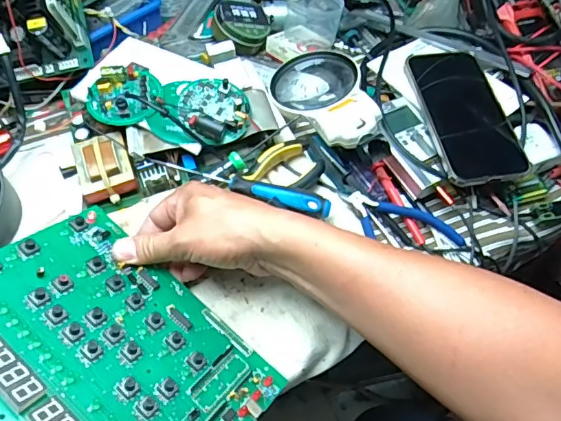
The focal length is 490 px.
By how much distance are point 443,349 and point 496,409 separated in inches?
1.65

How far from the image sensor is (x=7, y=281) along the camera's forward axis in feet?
1.119

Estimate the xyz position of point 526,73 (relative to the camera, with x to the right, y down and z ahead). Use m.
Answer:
(0.251, -0.139, 0.499)

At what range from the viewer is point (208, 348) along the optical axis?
0.368m

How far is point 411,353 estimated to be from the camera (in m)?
0.308

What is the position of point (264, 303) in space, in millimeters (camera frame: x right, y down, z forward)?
(-14, 78, 412)

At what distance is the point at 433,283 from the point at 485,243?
0.197m

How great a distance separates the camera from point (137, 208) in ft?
1.508

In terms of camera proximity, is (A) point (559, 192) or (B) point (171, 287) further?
(A) point (559, 192)

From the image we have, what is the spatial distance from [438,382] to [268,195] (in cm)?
20.7

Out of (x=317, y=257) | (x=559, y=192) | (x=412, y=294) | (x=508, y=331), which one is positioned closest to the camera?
(x=508, y=331)

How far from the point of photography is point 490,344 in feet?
0.911

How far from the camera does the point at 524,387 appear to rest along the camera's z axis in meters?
0.268

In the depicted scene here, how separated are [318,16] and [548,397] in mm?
466

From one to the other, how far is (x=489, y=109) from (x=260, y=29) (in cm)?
26.5

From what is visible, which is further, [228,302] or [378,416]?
[378,416]

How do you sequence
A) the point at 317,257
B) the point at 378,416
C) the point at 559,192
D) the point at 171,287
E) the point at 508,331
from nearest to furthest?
the point at 508,331
the point at 317,257
the point at 171,287
the point at 559,192
the point at 378,416

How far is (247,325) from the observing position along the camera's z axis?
1.324 feet

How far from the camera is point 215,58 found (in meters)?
0.527

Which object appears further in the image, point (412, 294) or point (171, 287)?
point (171, 287)

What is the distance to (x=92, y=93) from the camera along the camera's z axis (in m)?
0.463

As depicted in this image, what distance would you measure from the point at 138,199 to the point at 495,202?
34.5cm

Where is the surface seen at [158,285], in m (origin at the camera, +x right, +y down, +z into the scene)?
(-0.097, 0.060, 0.389)
